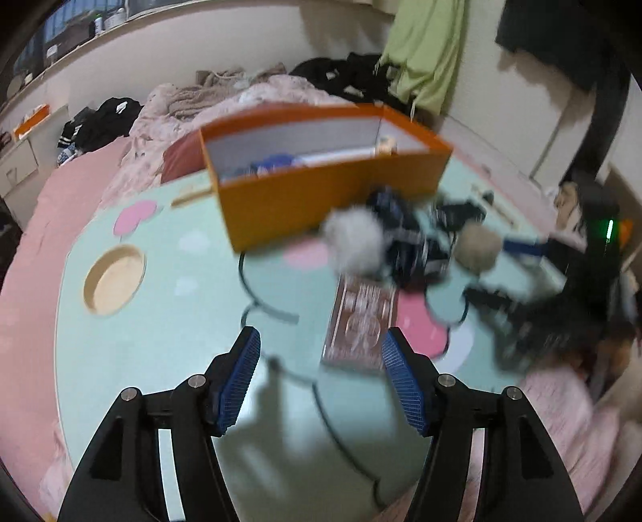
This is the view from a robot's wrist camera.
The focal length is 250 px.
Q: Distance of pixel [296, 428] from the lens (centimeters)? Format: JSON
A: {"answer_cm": 13}
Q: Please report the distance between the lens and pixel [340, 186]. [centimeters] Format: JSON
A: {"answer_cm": 18}
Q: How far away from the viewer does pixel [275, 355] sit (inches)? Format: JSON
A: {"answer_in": 6}
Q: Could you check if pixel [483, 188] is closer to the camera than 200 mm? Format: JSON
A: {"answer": false}
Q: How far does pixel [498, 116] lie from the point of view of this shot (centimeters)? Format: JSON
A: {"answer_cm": 60}
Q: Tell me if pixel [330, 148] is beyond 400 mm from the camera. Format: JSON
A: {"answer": false}
